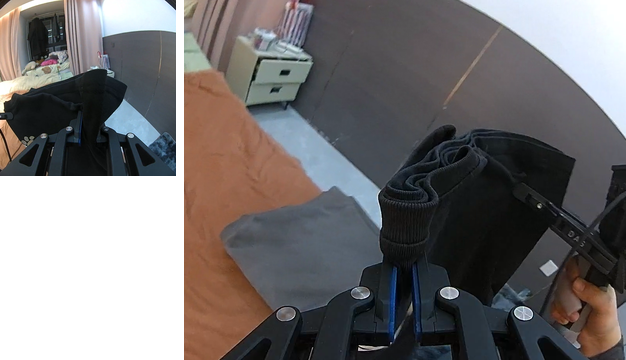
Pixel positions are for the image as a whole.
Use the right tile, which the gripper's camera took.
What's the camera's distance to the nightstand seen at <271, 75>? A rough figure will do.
Roughly 109 centimetres from the viewpoint.
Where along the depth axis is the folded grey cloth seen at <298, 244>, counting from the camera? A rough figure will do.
35 centimetres, roughly.
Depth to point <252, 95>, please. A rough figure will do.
Somewhere near 108 centimetres.
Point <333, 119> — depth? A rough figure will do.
Around 139 centimetres.
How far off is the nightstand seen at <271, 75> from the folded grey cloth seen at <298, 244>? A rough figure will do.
Roughly 115 centimetres in a straight line.
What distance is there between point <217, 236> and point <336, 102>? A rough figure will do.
approx 117 centimetres
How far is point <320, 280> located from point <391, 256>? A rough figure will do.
29 centimetres or so.
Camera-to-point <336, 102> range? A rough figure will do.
Approximately 134 centimetres.
